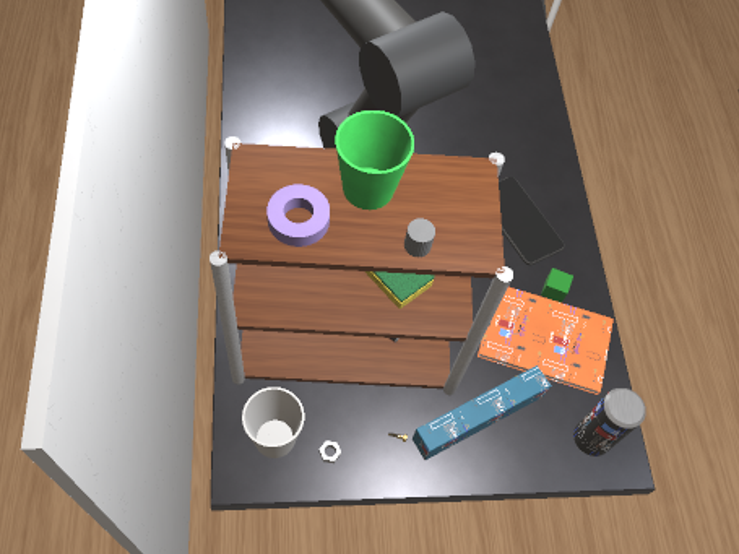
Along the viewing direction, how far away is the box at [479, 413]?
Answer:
108.8 cm.
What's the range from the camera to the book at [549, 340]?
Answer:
118.7 cm.
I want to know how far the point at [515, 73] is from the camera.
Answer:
145.1 cm.
